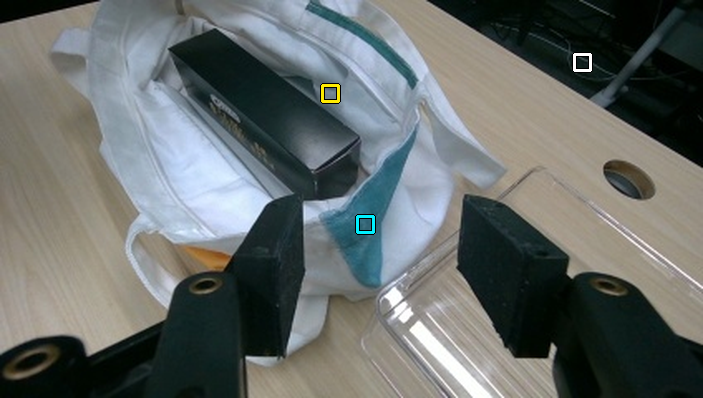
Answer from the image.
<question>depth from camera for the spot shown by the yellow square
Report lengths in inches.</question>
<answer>12.6 in.</answer>
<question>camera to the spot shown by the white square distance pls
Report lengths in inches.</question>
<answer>65.2 in.</answer>
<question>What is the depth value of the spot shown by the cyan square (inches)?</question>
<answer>6.9 in.</answer>
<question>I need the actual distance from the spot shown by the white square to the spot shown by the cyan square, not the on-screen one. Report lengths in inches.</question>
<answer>76.3 in.</answer>
